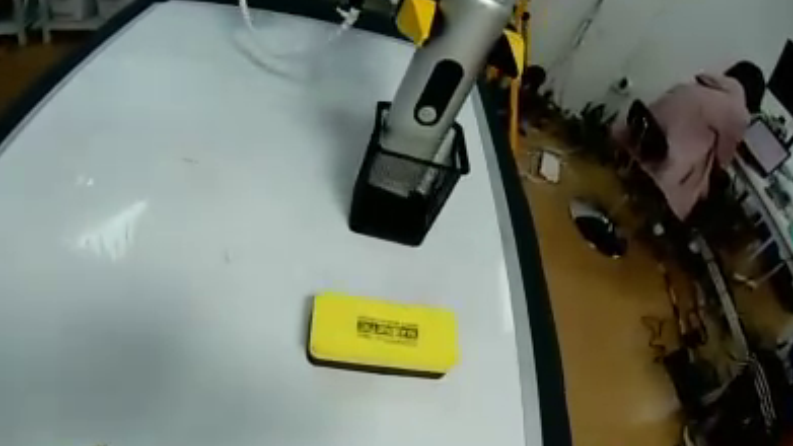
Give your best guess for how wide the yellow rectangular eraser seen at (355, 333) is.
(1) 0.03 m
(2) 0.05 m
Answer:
2
